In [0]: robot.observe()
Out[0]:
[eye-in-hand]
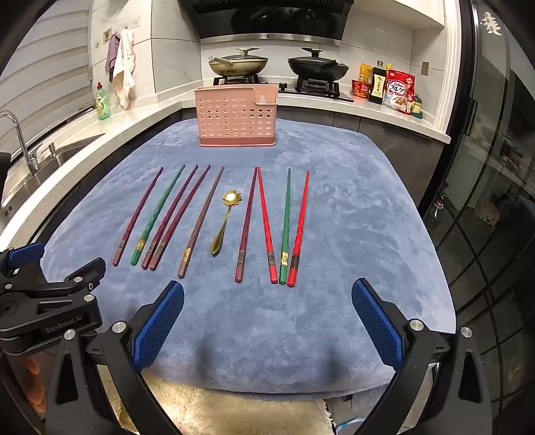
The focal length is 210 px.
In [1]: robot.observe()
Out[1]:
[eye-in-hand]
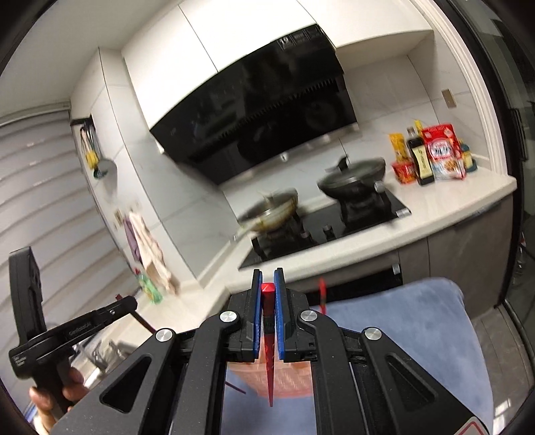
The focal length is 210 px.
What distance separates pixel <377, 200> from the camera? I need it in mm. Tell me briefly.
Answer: Pixel <377, 200> is at a depth of 800 millimeters.
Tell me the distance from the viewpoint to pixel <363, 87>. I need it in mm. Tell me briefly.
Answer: The distance from the camera to pixel <363, 87> is 865 millimeters.
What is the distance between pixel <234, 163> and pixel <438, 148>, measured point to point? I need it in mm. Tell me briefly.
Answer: The distance from pixel <234, 163> to pixel <438, 148> is 1054 millimeters.
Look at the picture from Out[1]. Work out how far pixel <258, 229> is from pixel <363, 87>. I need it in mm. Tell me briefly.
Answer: Straight-line distance, pixel <258, 229> to pixel <363, 87>: 957 millimeters.
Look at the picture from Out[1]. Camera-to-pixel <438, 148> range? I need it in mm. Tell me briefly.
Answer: Pixel <438, 148> has a depth from the camera of 644 millimeters.
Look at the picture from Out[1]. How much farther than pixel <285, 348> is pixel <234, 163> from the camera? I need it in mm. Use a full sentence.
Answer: Along the optical axis, pixel <234, 163> is offset behind pixel <285, 348> by 1051 millimeters.
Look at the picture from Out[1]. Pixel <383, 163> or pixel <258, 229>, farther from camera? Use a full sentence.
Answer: Ranking pixel <383, 163> and pixel <258, 229> by depth, the farther comes out as pixel <258, 229>.
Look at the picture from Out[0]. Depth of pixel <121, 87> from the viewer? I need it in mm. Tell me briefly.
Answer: The picture puts pixel <121, 87> at a depth of 641 millimeters.
